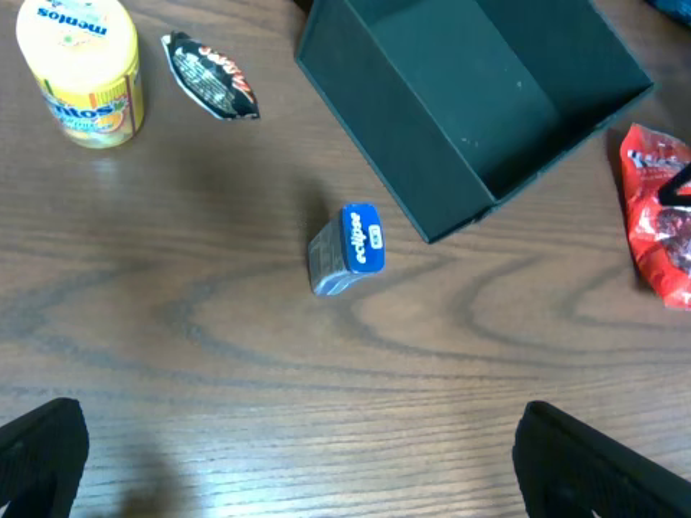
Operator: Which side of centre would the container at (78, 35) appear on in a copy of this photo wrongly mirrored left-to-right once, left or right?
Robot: right
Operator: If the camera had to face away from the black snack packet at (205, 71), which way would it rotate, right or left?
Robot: right
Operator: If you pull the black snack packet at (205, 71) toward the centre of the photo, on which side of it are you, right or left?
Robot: right
